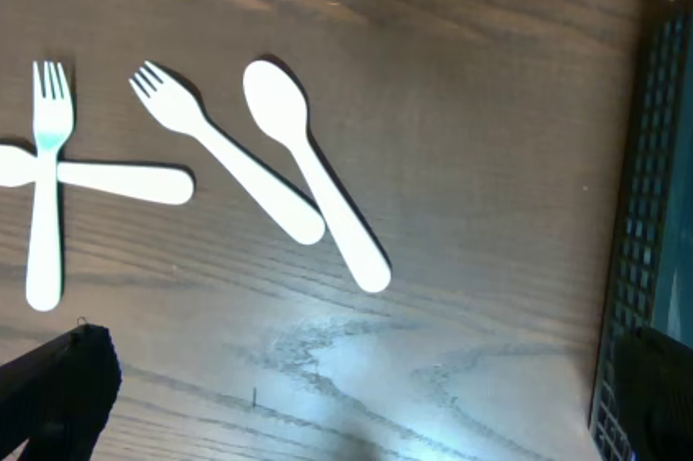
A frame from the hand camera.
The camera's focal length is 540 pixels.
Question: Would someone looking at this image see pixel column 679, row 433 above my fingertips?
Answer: no

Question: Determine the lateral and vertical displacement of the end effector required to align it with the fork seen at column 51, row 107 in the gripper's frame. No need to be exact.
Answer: left: 8 in and down: 2 in

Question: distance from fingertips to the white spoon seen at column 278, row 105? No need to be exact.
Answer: 10 in

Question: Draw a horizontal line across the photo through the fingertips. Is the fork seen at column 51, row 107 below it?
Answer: no

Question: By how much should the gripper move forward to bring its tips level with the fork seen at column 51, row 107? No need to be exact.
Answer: 10 in

